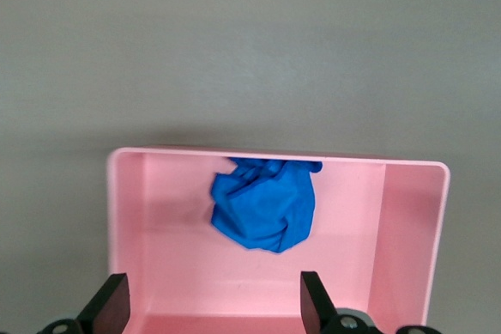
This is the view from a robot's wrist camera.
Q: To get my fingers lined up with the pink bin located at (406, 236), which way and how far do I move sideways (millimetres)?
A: right by 207
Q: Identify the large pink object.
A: It is a rectangular open-topped bin.
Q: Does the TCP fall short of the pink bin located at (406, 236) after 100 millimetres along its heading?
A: Yes
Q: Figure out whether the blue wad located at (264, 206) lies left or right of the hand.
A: right
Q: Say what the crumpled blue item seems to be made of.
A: It seems to be made of fabric.
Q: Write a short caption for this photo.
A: A crumpled blue cloth lies in a pink bin on a grey surface.
